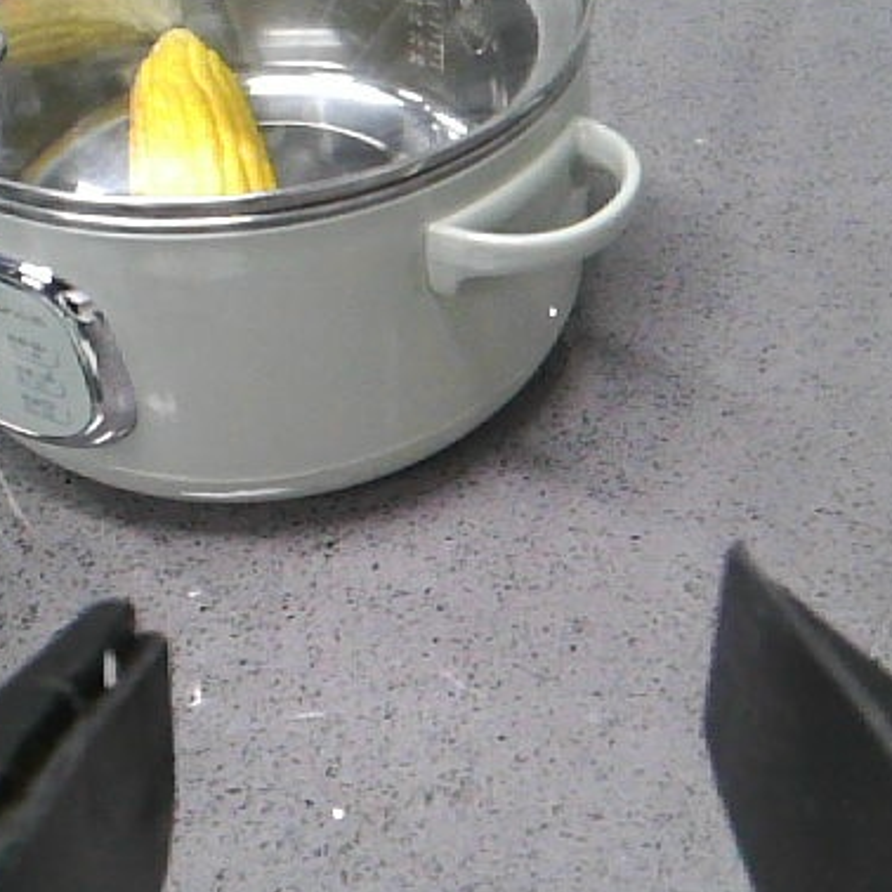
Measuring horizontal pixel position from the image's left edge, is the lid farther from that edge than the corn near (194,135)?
no

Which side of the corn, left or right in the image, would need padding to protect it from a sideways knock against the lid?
left

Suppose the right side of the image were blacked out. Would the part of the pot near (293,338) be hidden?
no

